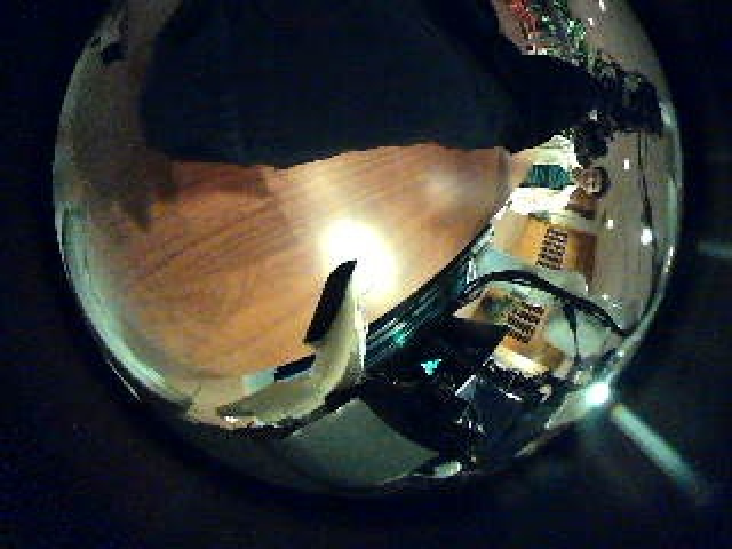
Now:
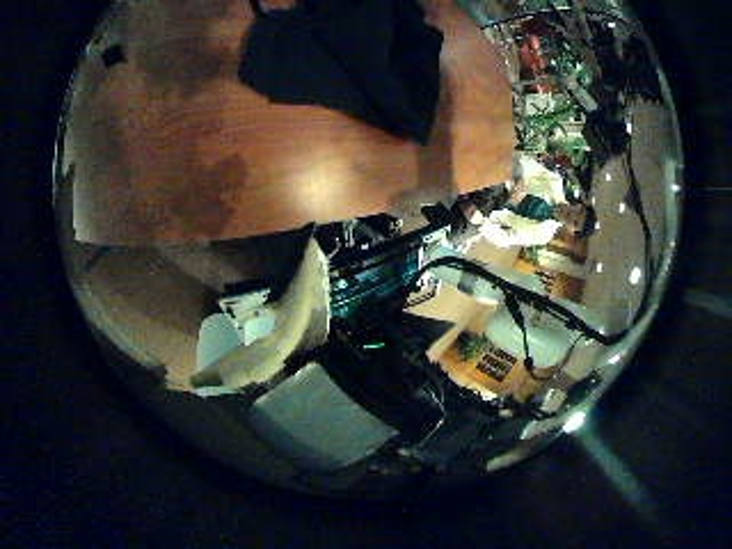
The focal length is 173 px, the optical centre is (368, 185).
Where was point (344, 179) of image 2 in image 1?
[415, 250]
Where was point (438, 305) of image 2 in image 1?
hidden
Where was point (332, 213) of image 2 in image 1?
[403, 295]
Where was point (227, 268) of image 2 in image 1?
hidden
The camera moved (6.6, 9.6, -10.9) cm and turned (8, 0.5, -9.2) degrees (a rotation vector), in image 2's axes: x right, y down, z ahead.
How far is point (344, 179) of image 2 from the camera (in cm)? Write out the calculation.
In image 1: (415, 250)
Lens distortion: small
Corrected for the turn = (415, 250) rotated by (-8, -0.5, 9.2) degrees = (403, 286)
Disparity in y = 286 - 179 = 107 px
Pixels from centre = 286 - 185 = 101 px
Depth = (focal length · move down - pixels from centre · move ahead) / disparity = (173 · 9.6 - 101 · (-10.9)) / 107 = (1660.8 - (-1100.9)) / 107 = 2761.7 / 107 = 25.8 cm
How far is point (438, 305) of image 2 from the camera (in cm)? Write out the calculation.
In image 1: hidden, so can't triangulate
Estimated depth ≈ 199.8 cm
